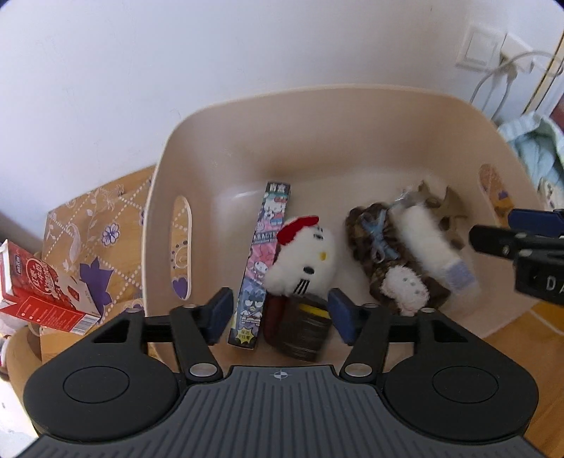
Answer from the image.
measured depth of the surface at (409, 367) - 4.8 centimetres
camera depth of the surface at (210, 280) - 19.7 centimetres
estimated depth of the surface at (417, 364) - 4.8 centimetres
